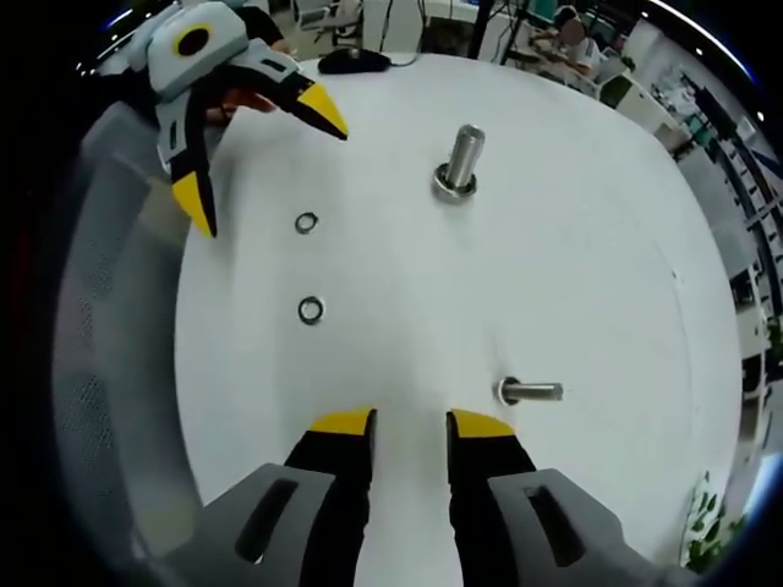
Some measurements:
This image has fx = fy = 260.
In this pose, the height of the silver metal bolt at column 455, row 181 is 0.07 meters.
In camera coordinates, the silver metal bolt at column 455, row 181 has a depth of 0.18 meters.
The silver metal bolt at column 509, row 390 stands 0.06 meters high.
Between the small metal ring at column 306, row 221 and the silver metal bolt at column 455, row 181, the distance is 0.12 meters.
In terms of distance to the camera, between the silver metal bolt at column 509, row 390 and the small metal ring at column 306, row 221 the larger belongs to the small metal ring.
